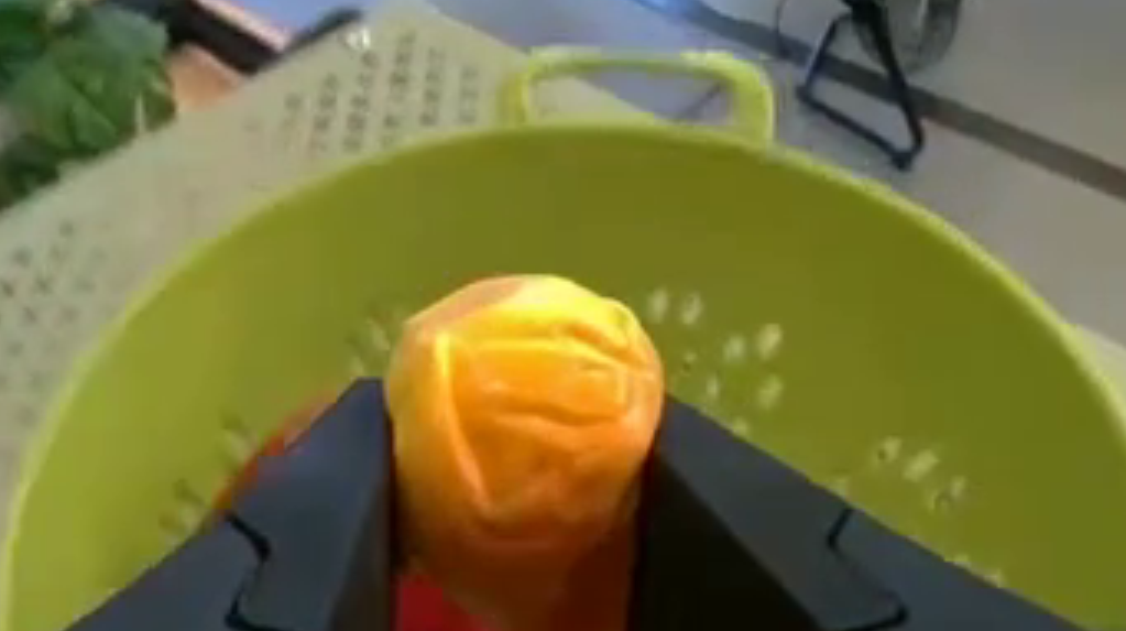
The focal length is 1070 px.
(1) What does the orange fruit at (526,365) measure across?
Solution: 0.8 inches
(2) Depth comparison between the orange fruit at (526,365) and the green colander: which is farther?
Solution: the green colander
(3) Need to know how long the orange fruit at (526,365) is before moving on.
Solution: 1.2 inches
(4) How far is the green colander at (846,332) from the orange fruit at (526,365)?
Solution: 4.5 inches
